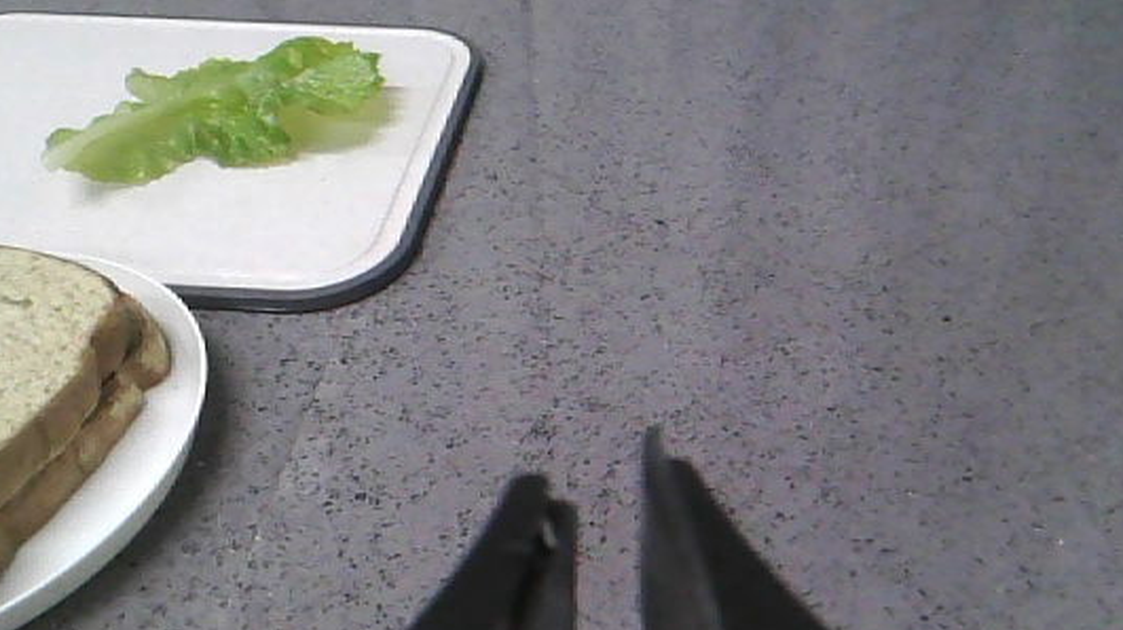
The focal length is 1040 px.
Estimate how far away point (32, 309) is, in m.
0.356
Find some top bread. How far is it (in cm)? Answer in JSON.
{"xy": [37, 358], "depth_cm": 33.7}
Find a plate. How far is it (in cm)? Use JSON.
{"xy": [104, 516], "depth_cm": 32.5}
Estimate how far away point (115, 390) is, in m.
0.351
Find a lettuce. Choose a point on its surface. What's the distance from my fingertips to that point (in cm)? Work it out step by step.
Where the fingertips would meet: at (610, 546), depth: about 11.7 cm
Lettuce: at (282, 104), depth: about 49.5 cm
Ahead = object depth - fingertip depth = 49.5 - 11.7 = 37.8 cm
Right of the fingertips: about -14.6 cm
Down from the fingertips: about -10.6 cm
Straight-line distance = sqrt(ahead^2 + right^2 + down^2) = sqrt(37.8^2 + (-14.6)^2 + (-10.6)^2) = 41.9 cm
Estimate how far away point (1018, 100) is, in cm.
54.8
